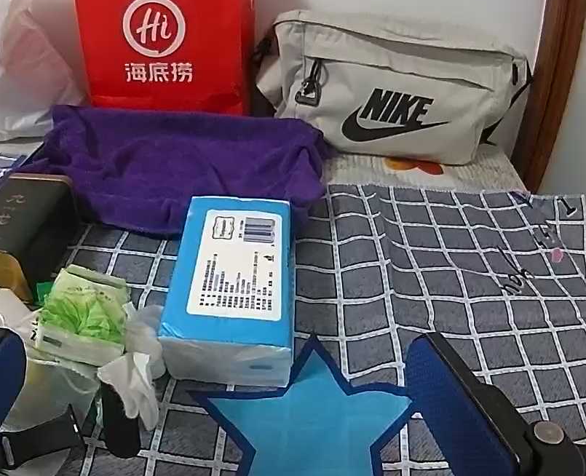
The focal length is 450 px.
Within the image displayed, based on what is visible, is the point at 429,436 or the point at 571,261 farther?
the point at 571,261

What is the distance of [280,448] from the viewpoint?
27.9 cm

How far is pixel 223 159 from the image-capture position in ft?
1.79

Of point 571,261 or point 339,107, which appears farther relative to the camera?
point 339,107

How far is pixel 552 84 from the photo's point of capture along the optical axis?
0.63m

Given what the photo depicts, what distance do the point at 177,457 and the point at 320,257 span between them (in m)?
0.23

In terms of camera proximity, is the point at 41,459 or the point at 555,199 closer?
the point at 41,459

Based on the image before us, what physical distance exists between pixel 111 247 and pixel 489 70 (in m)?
0.52

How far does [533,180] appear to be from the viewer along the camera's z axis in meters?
0.72

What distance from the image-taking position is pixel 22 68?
482mm

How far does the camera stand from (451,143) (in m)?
0.57

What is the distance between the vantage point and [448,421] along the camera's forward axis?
9.0 cm

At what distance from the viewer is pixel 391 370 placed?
1.049 feet

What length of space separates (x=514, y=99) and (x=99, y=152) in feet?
2.11

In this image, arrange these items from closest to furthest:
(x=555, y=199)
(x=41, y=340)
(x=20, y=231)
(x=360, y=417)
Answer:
(x=41, y=340) → (x=360, y=417) → (x=20, y=231) → (x=555, y=199)

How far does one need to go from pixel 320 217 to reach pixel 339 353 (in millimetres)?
172

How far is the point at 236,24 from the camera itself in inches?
20.07

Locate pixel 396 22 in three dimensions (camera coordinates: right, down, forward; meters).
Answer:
(0.150, -0.286, 0.551)

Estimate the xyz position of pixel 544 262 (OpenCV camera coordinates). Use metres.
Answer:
(0.286, 0.032, 0.449)

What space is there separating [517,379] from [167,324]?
0.28 meters

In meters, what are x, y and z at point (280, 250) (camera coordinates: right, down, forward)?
(-0.010, 0.010, 0.350)

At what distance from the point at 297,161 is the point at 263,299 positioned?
0.25 m

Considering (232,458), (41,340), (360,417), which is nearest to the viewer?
(41,340)
